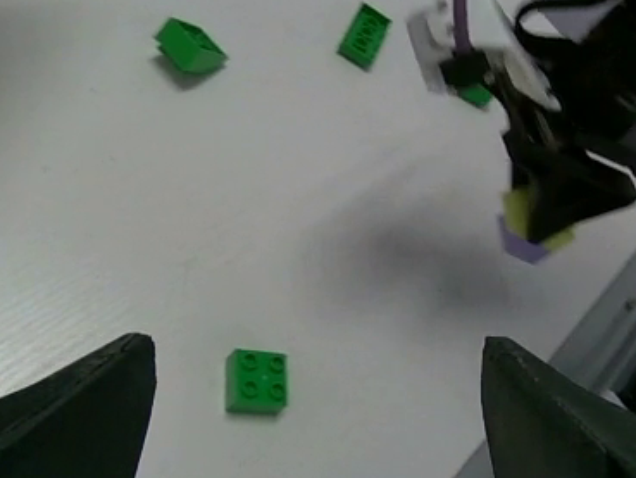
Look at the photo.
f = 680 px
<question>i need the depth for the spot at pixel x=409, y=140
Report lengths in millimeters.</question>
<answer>554 millimeters</answer>
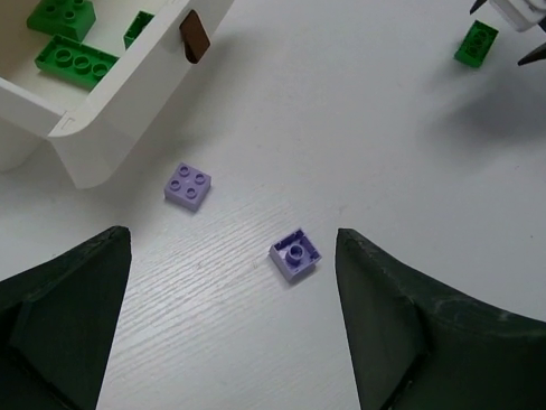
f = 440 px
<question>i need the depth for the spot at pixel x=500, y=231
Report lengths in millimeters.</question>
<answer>441 millimeters</answer>
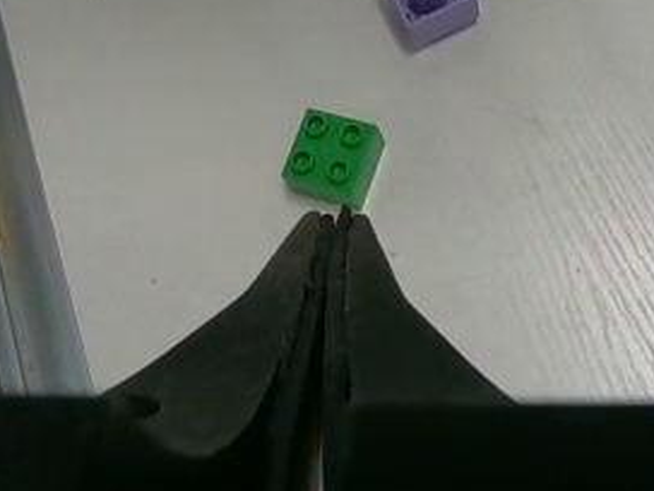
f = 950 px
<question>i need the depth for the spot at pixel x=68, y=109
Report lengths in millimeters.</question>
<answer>436 millimeters</answer>
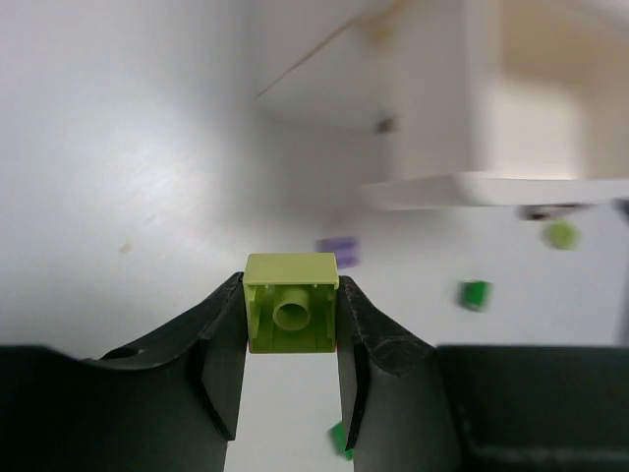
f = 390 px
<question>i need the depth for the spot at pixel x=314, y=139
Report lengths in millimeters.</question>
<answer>413 millimeters</answer>
